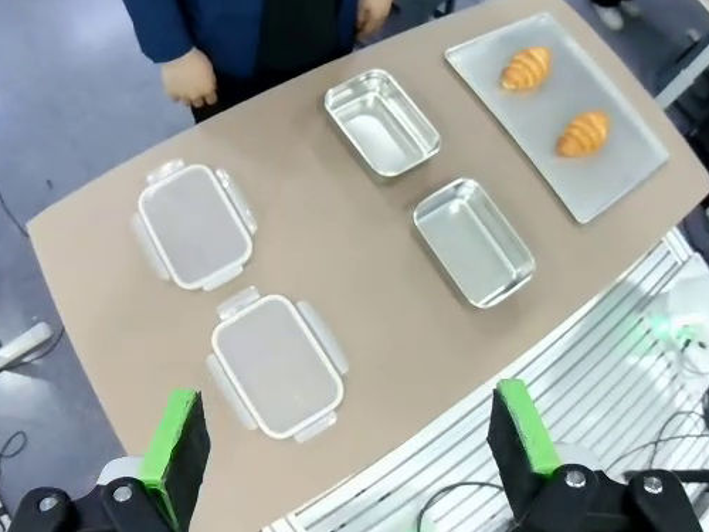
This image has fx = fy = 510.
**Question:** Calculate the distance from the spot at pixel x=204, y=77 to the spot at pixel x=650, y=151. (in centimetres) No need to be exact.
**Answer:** Around 88 cm

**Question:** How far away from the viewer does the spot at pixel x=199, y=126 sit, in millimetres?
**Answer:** Around 811 mm

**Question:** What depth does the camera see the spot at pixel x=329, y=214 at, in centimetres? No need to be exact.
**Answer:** Around 79 cm

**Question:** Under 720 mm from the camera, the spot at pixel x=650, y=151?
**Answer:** No

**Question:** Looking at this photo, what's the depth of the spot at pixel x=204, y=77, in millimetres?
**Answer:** Around 866 mm

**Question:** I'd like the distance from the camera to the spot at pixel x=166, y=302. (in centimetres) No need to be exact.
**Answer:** Around 72 cm

